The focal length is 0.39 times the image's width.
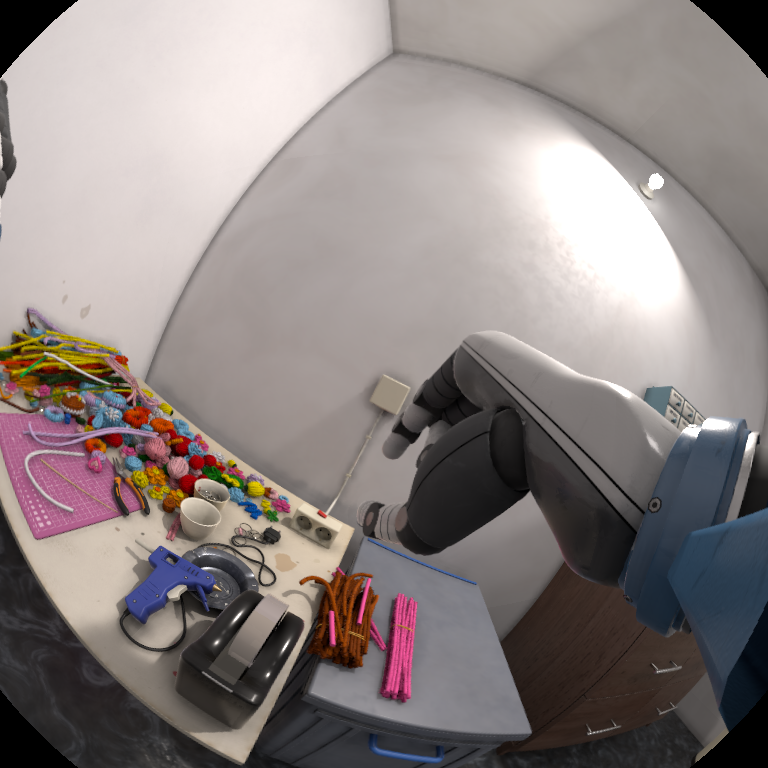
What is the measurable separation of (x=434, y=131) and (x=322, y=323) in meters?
0.879

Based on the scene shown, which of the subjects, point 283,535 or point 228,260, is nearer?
point 283,535

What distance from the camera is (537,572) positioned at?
714mm

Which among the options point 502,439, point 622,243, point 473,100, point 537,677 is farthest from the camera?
point 473,100

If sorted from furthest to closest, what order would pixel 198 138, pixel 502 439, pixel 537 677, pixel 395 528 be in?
pixel 198 138, pixel 537 677, pixel 395 528, pixel 502 439

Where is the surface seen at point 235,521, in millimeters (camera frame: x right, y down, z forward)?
(-283, 262, 473)

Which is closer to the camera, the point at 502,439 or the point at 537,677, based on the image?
the point at 502,439

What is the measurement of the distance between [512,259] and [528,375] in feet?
2.776

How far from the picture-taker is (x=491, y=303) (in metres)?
0.779

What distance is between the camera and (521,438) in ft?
0.298

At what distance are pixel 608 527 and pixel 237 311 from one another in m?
0.978

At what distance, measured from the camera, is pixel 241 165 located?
773 millimetres

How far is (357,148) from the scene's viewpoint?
2.789 feet

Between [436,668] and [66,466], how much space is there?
686 mm

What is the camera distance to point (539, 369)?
0.099 m

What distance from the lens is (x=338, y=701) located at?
20.6 centimetres

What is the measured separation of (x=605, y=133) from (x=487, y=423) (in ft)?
5.832

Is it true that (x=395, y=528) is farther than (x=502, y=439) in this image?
Yes

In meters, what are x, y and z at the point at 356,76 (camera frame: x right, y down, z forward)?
(-0.135, -1.504, 0.880)

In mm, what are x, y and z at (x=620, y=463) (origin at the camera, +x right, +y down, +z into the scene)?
(61, 20, 57)

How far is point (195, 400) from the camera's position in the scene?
0.832 m

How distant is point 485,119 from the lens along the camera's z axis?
2.704ft

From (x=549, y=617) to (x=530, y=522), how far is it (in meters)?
0.333
